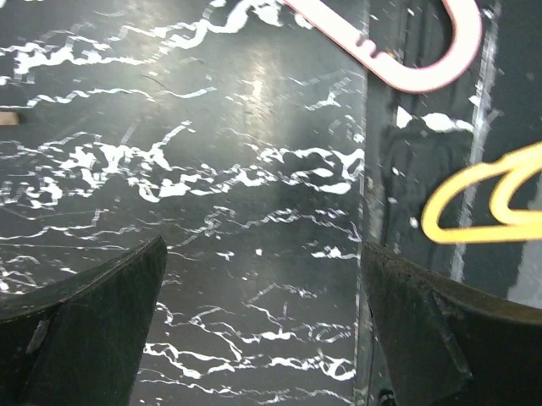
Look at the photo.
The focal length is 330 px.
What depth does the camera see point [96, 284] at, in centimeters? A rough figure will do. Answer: 9 centimeters
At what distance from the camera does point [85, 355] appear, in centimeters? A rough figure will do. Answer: 8 centimeters
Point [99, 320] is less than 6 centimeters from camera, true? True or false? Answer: false
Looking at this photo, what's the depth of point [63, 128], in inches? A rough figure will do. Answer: 13 inches
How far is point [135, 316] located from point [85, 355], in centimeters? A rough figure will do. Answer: 3 centimeters
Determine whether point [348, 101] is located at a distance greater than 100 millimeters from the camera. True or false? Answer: true
